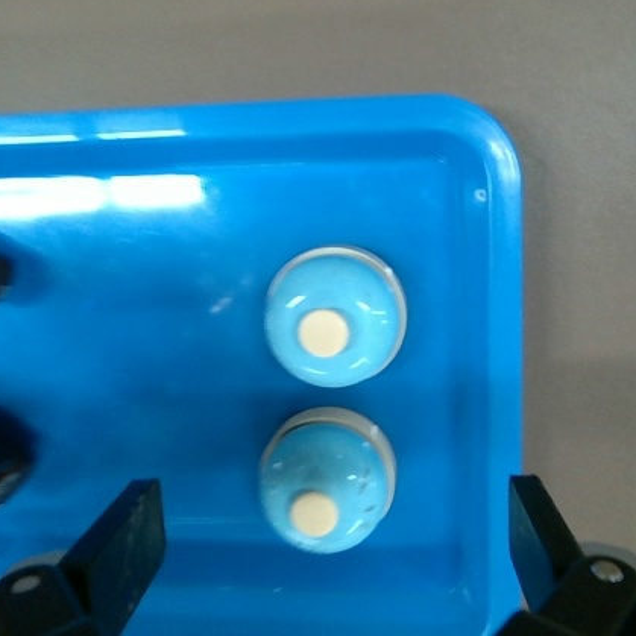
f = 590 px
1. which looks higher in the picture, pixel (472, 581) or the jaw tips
the jaw tips
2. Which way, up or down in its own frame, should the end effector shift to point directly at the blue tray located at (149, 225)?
up
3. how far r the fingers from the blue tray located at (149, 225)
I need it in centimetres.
17.6
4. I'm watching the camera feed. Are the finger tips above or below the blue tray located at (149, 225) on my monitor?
below
